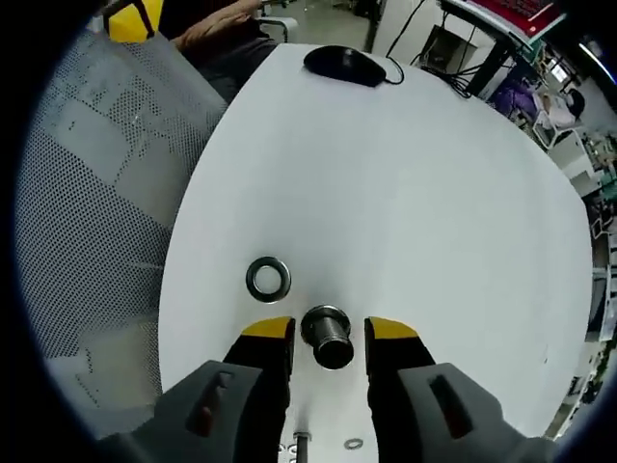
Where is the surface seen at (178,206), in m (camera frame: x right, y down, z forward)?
(-0.160, -0.025, 0.184)

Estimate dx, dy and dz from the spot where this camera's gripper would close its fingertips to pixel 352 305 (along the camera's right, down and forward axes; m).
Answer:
(0.012, 0.005, 0.026)

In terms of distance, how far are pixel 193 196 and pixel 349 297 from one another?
171 millimetres

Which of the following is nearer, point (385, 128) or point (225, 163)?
point (225, 163)

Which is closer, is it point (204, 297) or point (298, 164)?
point (204, 297)

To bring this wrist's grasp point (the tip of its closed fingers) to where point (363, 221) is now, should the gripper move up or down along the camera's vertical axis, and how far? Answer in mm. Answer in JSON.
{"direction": "up", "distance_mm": 63}

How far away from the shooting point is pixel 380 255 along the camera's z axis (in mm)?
165

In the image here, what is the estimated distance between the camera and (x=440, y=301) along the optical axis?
158 mm

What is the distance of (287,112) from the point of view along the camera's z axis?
197mm

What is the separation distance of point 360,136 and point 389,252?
0.120 metres

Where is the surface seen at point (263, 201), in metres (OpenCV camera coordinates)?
(-0.051, -0.025, 0.170)

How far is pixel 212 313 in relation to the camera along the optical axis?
0.144 metres

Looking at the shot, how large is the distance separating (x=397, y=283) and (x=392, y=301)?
0.016 m

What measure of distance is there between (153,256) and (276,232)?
144 millimetres

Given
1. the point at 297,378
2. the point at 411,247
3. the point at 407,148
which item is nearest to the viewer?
the point at 297,378

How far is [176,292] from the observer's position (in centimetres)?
14.5

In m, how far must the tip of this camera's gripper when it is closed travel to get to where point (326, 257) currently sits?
0.049

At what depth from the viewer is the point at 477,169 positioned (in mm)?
199

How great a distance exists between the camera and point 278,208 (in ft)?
0.555

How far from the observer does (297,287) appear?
0.155 m

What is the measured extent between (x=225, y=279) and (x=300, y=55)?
0.330 metres

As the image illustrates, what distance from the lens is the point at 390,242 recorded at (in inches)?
6.62

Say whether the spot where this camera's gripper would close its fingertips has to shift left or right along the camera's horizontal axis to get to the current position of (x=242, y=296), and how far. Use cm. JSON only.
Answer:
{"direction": "left", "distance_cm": 7.7}

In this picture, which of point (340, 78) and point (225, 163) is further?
point (340, 78)

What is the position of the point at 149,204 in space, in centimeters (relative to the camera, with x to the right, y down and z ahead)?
(-17.3, -2.5, 14.8)

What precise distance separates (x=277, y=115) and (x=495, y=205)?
0.935 ft

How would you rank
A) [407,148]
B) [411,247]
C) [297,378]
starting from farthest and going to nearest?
[407,148] → [411,247] → [297,378]
